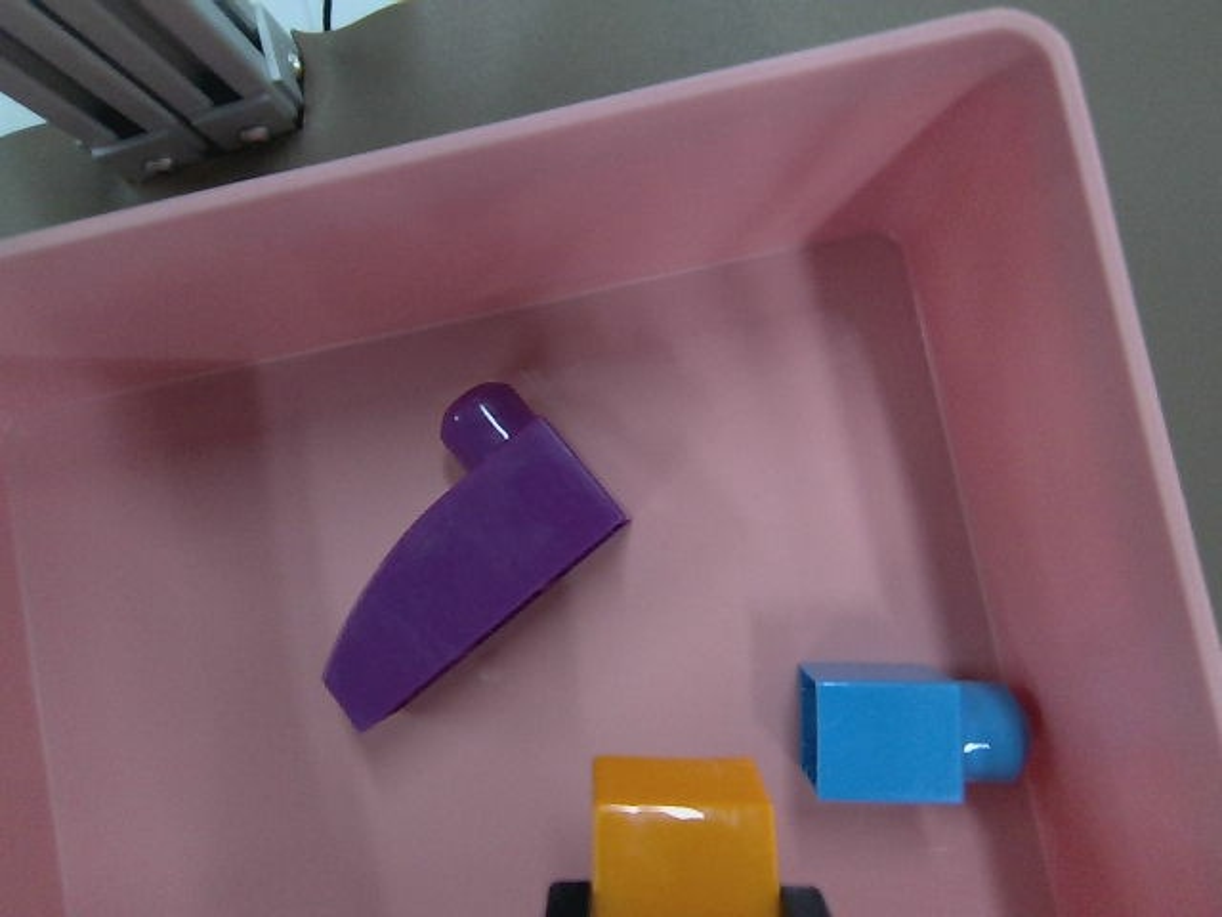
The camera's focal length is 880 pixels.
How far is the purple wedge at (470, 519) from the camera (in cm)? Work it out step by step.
Actual size ≈ 8.1 cm
Edges: (344, 623), (566, 441)
Size in the image = √((566 − 344)² + (623 − 441)²) = 287 px
Distance = focal length × actual size ÷ size in the image = 880 × 8.1 ÷ 287 = 24.8 cm
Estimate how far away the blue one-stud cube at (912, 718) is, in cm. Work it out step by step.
Actual size ≈ 3.5 cm
Edges: (912, 667), (912, 803)
Size in the image = 803 − 667 = 136 px
Distance = focal length × actual size ÷ size in the image = 880 × 3.5 ÷ 136 = 22.6 cm
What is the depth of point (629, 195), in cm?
22.1
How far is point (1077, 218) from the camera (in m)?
0.177
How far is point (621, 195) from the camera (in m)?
0.220
